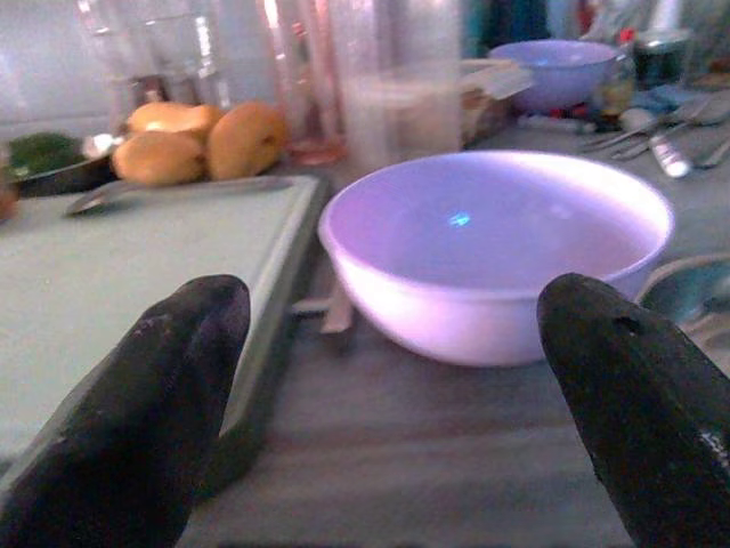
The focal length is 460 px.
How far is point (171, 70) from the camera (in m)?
0.544
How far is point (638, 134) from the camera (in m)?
0.428
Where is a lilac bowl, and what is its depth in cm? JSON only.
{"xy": [491, 251], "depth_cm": 24.1}
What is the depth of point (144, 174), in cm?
40.2
